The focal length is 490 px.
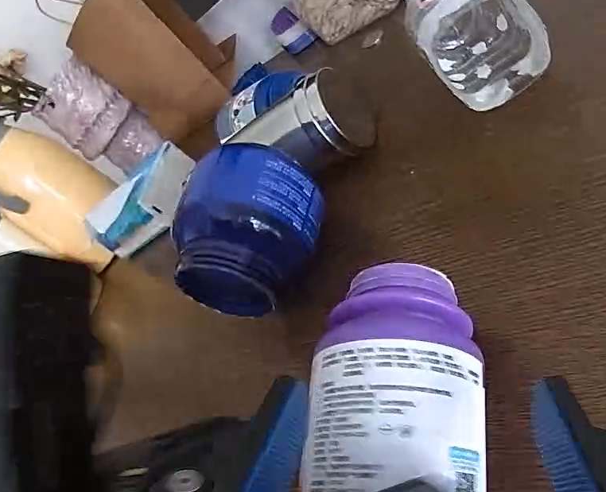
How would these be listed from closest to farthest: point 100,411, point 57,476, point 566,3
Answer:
point 57,476
point 566,3
point 100,411

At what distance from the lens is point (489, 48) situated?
0.773 ft

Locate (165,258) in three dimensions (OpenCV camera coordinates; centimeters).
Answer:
(-15.2, 1.3, 52.1)

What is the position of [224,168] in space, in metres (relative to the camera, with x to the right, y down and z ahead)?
(-0.045, -0.043, 0.271)

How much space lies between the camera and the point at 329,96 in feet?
0.993

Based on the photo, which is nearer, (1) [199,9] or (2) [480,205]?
(2) [480,205]

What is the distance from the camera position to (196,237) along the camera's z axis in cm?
26.8

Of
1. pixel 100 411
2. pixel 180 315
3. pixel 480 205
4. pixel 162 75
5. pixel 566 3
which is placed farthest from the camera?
pixel 162 75

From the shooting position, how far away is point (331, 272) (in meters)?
0.290

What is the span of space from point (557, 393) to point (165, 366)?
1.163 feet

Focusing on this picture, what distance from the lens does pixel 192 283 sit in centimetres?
27.7

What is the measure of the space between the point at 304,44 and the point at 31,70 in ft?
1.906

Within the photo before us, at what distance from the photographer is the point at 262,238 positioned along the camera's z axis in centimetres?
25.9

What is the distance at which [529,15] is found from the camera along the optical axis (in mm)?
220

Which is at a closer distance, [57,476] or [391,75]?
[57,476]

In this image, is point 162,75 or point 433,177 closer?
point 433,177

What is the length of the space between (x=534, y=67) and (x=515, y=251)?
0.382ft

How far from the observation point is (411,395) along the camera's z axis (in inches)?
5.33

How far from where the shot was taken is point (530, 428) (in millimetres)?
154

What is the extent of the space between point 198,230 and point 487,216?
0.153 meters

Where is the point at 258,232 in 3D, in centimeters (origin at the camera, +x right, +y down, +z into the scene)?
(-2.4, -0.7, 25.8)

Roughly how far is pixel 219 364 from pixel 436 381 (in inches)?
8.71

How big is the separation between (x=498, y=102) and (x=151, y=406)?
34.5cm
